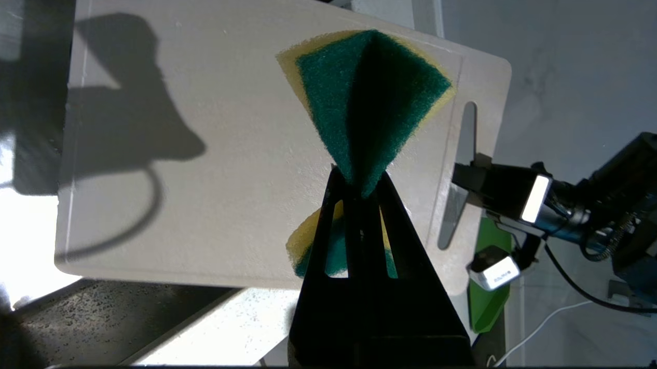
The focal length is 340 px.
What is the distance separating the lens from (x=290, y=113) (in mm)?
294

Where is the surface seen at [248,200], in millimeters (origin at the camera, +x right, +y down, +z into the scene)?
(-69, 14, 292)

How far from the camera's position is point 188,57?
26.6cm

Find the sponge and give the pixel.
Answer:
[332, 101]

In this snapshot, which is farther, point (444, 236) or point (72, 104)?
point (444, 236)

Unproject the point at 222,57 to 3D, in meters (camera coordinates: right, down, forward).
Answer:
(-0.085, -0.103, 0.273)

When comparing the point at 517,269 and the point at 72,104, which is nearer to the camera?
the point at 72,104

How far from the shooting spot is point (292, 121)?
0.971ft

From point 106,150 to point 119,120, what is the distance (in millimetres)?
25

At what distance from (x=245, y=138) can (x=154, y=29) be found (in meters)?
0.105

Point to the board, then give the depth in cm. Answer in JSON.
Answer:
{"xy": [203, 179], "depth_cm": 28.0}

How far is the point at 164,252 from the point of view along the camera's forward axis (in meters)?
0.277

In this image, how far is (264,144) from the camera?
291 millimetres

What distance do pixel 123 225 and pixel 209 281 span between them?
0.269 feet

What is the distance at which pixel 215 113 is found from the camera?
276mm

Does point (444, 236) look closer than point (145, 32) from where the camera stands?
No

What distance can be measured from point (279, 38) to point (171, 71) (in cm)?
9.0

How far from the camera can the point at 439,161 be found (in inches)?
13.11

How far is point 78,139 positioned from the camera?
0.827 ft
